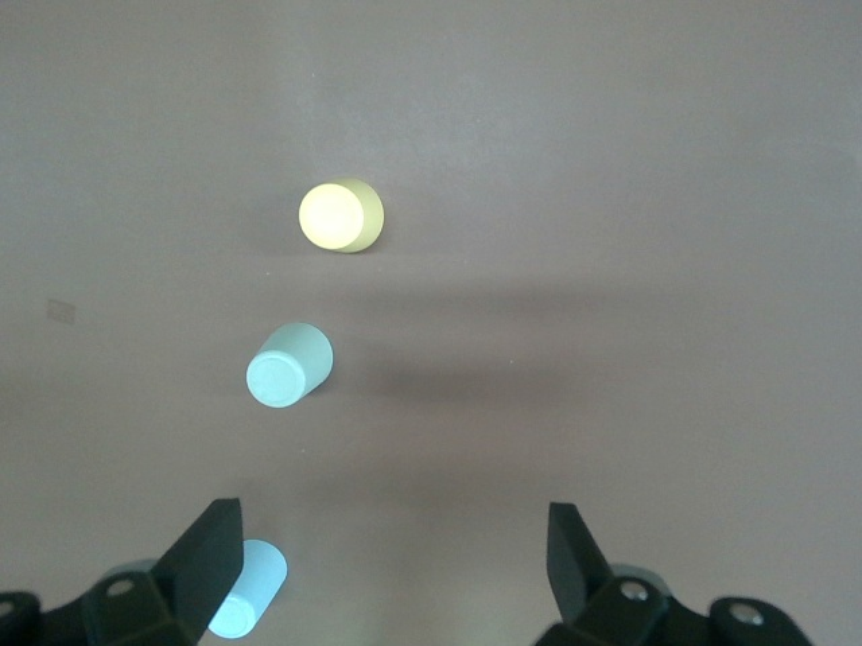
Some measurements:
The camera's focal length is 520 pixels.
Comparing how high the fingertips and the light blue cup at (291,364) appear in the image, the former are lower.
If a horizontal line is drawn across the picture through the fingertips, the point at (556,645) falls below it.
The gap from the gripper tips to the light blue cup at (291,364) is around 34.3 cm.
